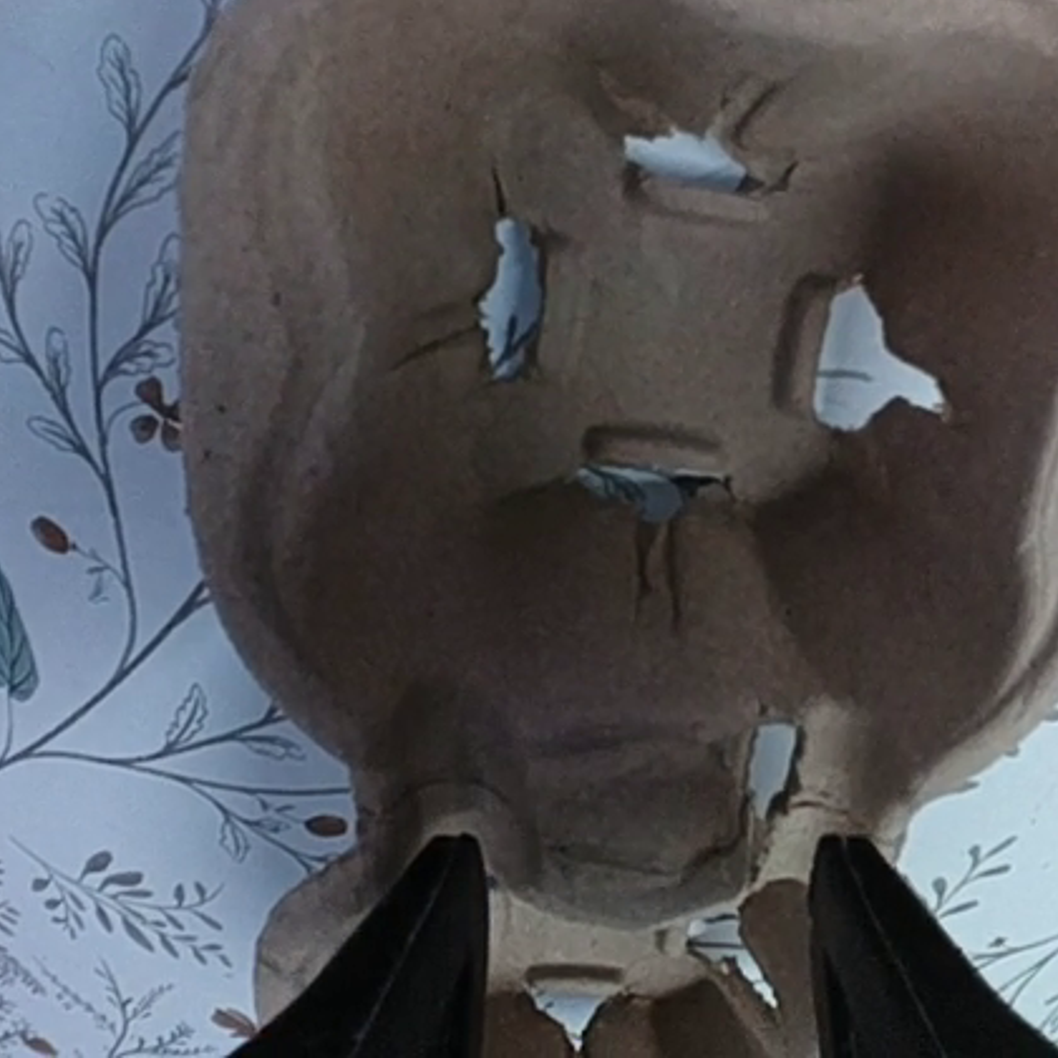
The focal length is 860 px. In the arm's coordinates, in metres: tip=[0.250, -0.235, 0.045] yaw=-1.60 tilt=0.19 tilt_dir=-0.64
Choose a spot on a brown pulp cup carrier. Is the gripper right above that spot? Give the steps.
Brown pulp cup carrier: pixel (540, 668)
Spot straight below the gripper: (648, 859)
Error right in the image ≈ -0.012 m
Error up in the image ≈ 0.022 m
Image right, in the arm's axes = (cos(yaw), sin(yaw)) = (cos(-1.60), sin(-1.60)) = (-0.029, -1.000)
Image up, in the arm's axes = (-sin(yaw), cos(yaw)) = (1.000, -0.029)
Move = error right × image right + error up × image up = -0.012 × (-0.029, -1.000) + 0.022 × (1.000, -0.029) = (0.022, 0.011) m
New position = tip + move = (0.250, -0.235) + (0.022, 0.011) = (0.272, -0.224) m
Distance to move = √(0.022² + 0.011²) = 0.025 m
Lined up (within 0.02 m)? 0.025 ≥ 0.02, so no
